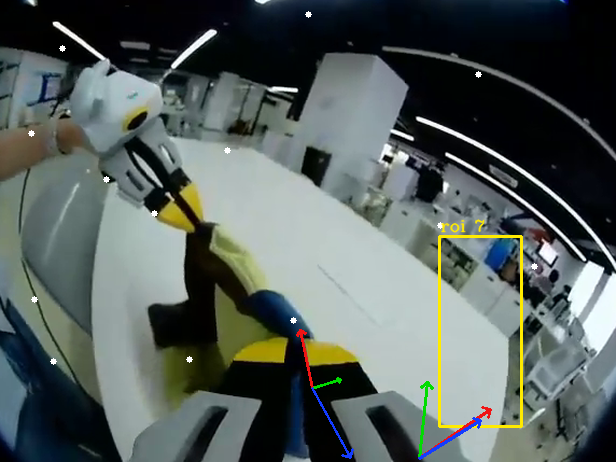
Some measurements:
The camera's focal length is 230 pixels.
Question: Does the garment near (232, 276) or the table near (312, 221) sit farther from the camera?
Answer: the table

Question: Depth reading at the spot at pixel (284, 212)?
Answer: approximately 91.5 centimetres

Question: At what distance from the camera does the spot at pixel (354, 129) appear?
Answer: approximately 282.1 centimetres

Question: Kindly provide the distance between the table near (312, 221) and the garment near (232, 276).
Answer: approximately 77.7 centimetres

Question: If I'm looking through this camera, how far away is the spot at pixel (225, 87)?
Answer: approximately 607.0 centimetres

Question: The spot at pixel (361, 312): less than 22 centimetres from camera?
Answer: no

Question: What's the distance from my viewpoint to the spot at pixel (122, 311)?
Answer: approximately 27.7 centimetres

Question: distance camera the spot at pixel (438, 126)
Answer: approximately 416.1 centimetres

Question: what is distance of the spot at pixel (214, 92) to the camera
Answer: approximately 594.8 centimetres

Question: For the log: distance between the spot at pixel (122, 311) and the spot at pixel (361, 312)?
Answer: approximately 52.5 centimetres

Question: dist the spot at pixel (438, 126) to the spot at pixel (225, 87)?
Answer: approximately 636.8 centimetres

